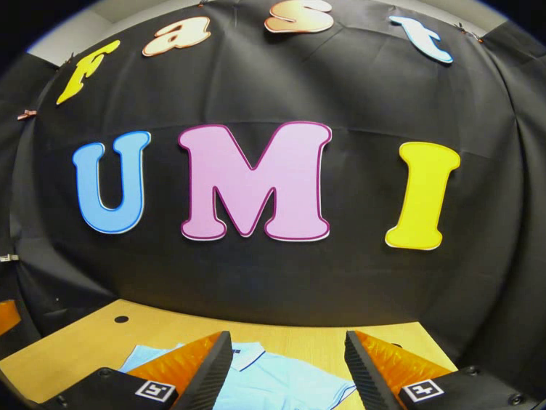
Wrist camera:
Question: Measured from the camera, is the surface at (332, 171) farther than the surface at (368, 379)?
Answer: yes

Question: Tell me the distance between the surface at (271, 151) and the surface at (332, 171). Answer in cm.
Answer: 14.4

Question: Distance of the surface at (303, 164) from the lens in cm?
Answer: 50.3

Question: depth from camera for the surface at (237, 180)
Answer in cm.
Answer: 51.8

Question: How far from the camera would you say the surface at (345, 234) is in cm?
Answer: 51.1

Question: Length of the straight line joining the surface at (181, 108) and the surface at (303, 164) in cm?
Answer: 35.5

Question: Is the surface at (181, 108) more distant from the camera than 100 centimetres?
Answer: no

